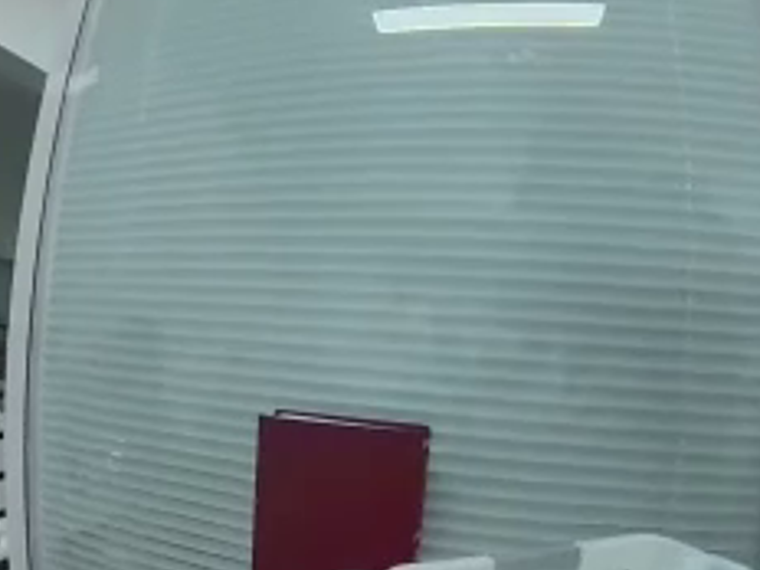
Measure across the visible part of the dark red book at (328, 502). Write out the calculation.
Real span ~ 17.1 cm
Edge pixels: (257, 499), (421, 507)
Apparent span = sqrt((421 - 257)**2 + (507 - 499)**2) = 164 px
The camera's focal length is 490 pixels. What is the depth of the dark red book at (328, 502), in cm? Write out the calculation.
Depth = focal length * real span / apparent span = 490 * 17.1 / 164 = 51.1 cm
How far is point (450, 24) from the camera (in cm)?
59.2
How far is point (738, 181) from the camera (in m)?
0.51
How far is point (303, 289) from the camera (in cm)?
62.6
